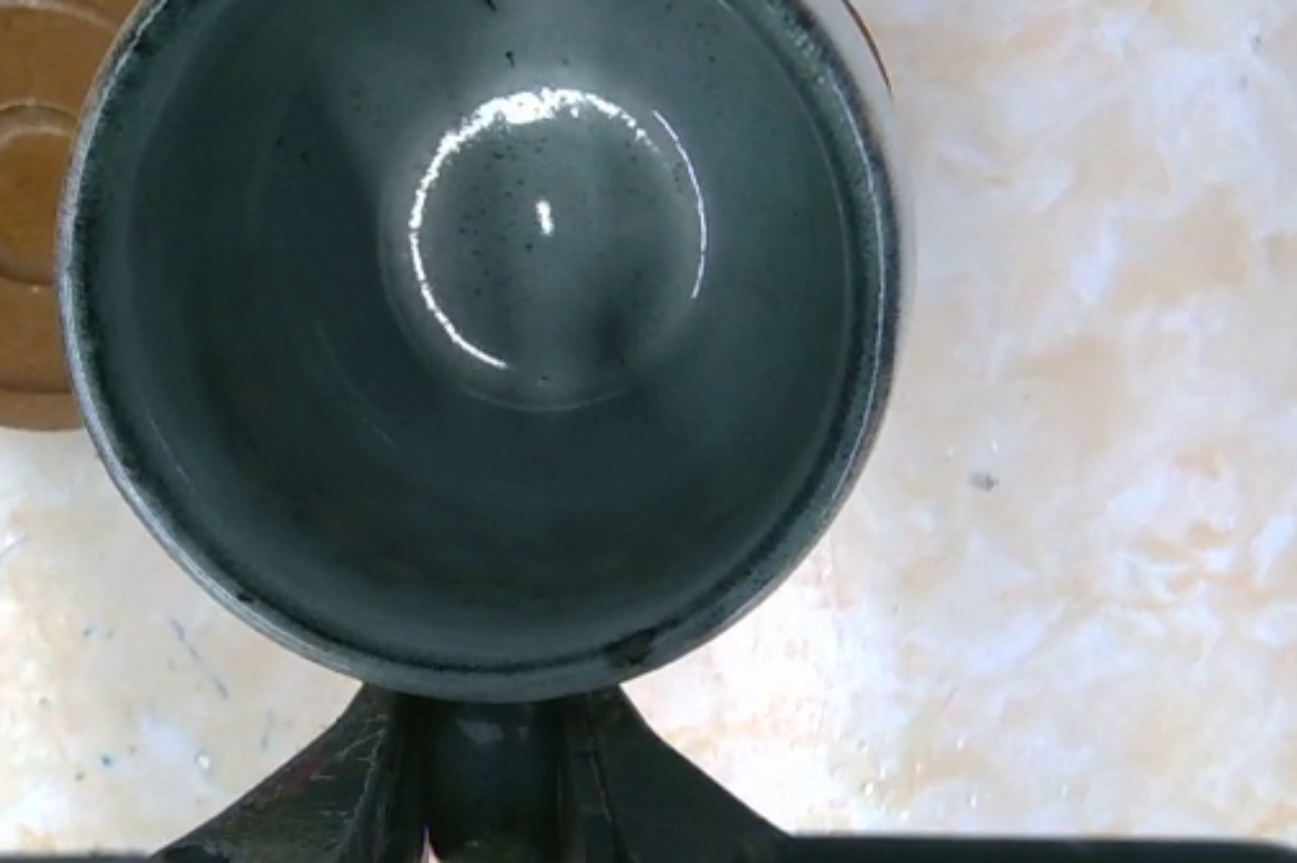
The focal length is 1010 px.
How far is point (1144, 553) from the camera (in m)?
0.249
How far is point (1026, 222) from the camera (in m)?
0.236
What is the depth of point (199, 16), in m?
0.093
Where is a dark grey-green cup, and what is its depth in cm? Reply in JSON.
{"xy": [484, 250], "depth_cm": 12.4}
